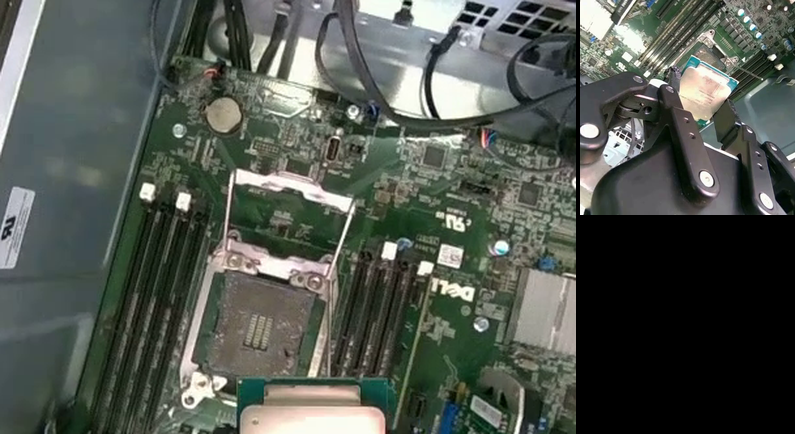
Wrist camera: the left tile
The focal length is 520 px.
From this vantage point, how far off is the point at (x=65, y=399) (cm)? -> 28.4 cm
Any idea how far the point at (x=436, y=379) is from the empty socket at (x=261, y=328) (cm)? -> 10.4 cm
How much is the distance from the point at (x=225, y=9) to the point at (x=127, y=172) (cm)? -> 11.8 cm
Does the point at (x=127, y=172) or the point at (x=17, y=60) sit farther from the camera? -> the point at (x=127, y=172)
The empty socket at (x=261, y=328) — depth (cm)? -> 28.9 cm
Tell me the distance from the camera to the point at (x=393, y=214). Give it in cm. -> 29.8 cm
